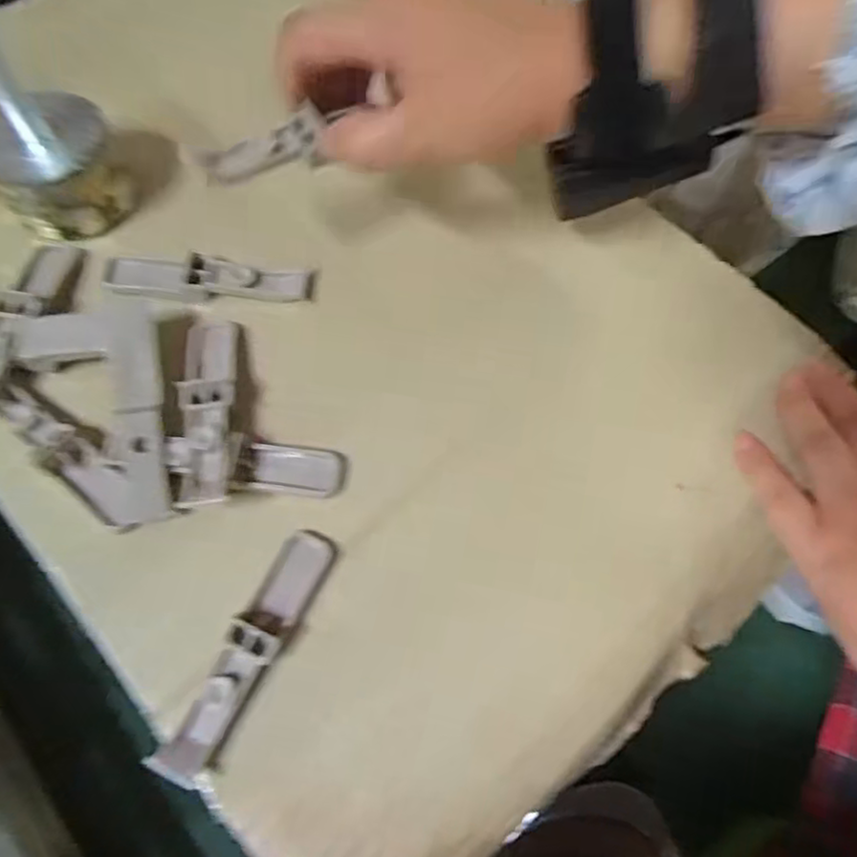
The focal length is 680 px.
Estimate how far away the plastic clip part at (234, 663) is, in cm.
26.5
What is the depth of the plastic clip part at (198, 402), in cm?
30.1
